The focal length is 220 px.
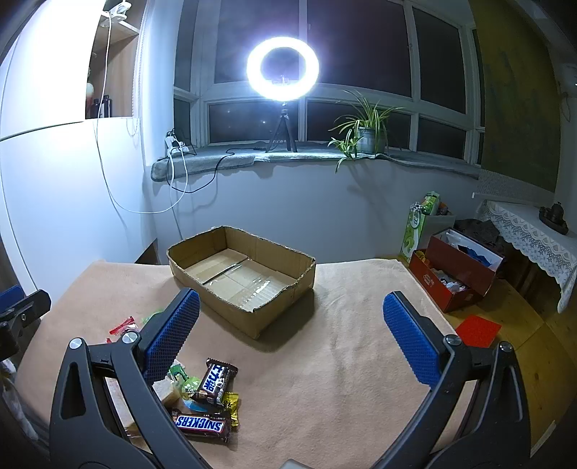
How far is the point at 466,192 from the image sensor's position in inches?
33.09

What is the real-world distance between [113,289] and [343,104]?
1613mm

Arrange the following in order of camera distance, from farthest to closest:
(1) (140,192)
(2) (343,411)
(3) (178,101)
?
(3) (178,101) > (1) (140,192) > (2) (343,411)

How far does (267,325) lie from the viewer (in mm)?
300

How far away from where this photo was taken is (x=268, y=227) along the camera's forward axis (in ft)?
2.827

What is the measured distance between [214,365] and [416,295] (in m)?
0.365

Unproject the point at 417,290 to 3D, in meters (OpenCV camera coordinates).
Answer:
(0.247, 0.123, 0.371)

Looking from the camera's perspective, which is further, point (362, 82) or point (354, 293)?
point (362, 82)

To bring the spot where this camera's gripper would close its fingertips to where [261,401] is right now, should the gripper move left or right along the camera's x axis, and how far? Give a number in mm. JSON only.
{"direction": "left", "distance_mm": 35}

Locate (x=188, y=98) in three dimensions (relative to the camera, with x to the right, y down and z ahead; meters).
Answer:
(-0.636, -0.808, 1.119)

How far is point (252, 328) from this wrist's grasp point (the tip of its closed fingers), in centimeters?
18.5

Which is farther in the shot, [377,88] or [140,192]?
[377,88]

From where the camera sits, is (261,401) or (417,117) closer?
(261,401)

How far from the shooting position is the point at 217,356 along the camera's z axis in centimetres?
26.1

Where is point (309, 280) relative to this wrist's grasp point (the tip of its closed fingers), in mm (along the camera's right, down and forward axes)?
(33, 54, 245)

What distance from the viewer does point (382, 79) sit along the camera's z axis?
1.273m

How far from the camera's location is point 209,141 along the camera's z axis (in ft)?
4.709

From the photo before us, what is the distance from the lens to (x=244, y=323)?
280mm

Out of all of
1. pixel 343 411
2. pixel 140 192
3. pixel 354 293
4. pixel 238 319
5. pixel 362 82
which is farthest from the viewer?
pixel 362 82

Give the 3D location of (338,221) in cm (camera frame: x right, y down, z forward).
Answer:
(19.2, -2.5, 87.1)

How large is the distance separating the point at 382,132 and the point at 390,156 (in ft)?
0.398

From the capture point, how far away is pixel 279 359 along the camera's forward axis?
0.264m

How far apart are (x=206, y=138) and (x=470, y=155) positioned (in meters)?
2.245

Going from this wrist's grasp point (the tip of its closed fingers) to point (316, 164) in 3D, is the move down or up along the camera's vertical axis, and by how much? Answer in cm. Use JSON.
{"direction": "up", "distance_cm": 26.3}

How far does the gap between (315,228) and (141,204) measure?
0.706 m

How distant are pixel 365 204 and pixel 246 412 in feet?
2.663

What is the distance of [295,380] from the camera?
23.2 centimetres
